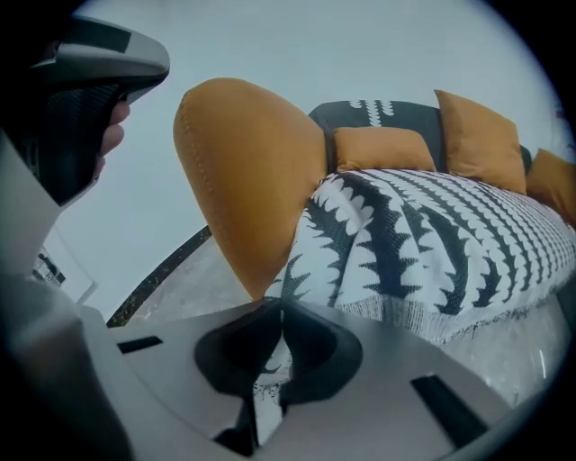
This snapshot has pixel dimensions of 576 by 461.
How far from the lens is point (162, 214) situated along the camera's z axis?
0.644 metres

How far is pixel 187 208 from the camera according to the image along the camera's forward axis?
0.791 m

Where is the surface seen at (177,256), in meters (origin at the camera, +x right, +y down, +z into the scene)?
(-0.720, 0.168, 0.743)

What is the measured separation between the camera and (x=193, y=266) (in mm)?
720

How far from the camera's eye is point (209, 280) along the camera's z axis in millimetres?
620

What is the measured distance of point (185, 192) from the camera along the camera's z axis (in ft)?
2.506

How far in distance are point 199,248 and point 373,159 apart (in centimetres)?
109.0

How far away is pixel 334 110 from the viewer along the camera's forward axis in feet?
1.396

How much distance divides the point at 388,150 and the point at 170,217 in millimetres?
1112

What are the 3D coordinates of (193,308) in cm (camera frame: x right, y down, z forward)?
(-42.3, 35.3, 49.5)

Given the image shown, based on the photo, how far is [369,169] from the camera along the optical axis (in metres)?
0.352

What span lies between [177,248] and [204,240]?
0.212m

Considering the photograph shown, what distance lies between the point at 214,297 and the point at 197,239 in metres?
0.525

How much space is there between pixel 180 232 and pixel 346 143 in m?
1.017

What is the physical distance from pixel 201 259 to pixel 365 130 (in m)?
1.042

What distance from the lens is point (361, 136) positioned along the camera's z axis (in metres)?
0.354

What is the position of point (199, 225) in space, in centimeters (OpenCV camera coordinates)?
(-63.6, -3.7, 88.2)

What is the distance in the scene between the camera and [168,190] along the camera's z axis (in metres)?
0.661
